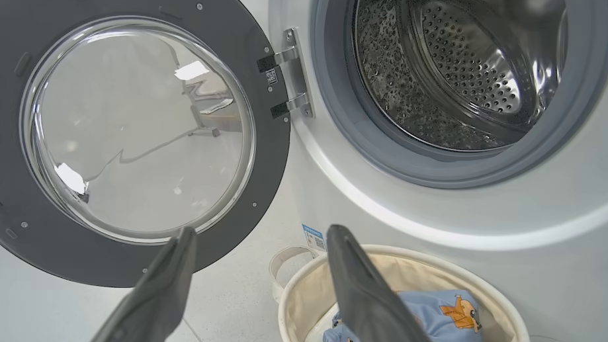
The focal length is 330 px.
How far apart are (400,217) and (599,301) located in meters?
0.243

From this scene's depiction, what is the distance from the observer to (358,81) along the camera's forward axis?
0.549m

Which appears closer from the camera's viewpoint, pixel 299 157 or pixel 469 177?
pixel 469 177

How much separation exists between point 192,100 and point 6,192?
0.253m

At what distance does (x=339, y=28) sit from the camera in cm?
49.1

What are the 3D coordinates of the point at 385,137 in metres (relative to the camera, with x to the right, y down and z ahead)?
(0.125, -0.052, 0.537)

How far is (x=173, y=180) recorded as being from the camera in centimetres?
45.0

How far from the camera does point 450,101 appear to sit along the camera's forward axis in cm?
71.0

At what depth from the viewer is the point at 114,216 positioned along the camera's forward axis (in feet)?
1.349

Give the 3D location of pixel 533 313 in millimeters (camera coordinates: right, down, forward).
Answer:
(279, 174, 419)

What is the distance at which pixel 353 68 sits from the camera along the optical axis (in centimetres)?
53.9

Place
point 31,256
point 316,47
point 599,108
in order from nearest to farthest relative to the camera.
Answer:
point 599,108 → point 31,256 → point 316,47

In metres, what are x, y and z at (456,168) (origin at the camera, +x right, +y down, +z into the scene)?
(0.190, -0.002, 0.437)

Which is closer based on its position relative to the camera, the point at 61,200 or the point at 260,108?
the point at 61,200

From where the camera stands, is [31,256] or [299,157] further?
[299,157]

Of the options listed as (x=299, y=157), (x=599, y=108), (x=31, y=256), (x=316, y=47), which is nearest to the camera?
(x=599, y=108)

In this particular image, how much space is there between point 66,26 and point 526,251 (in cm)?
58.0

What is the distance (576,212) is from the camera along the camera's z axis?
0.347m

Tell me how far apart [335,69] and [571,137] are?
298 millimetres

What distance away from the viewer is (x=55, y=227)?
14.77 inches

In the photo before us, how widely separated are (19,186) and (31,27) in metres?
0.184

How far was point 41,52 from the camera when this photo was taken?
0.338 m

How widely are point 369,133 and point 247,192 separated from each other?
0.215 m
